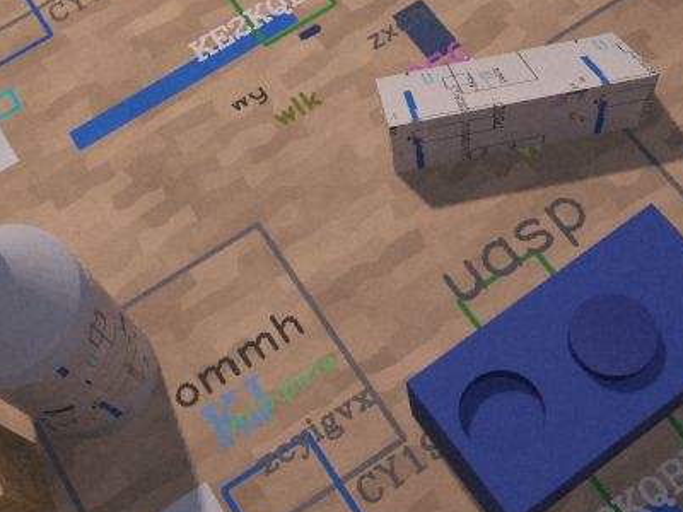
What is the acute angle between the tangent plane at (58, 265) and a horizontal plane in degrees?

approximately 58 deg

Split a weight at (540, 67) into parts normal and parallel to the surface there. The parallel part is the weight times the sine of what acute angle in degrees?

approximately 40 deg

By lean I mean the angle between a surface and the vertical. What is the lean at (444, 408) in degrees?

approximately 90 deg

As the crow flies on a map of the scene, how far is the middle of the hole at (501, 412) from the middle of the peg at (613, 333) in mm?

approximately 57 millimeters

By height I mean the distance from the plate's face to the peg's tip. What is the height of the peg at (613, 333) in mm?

approximately 8 millimeters

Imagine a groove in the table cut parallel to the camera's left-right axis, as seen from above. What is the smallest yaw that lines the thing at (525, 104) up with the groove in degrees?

approximately 9 deg

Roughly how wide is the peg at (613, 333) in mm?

approximately 37 millimeters

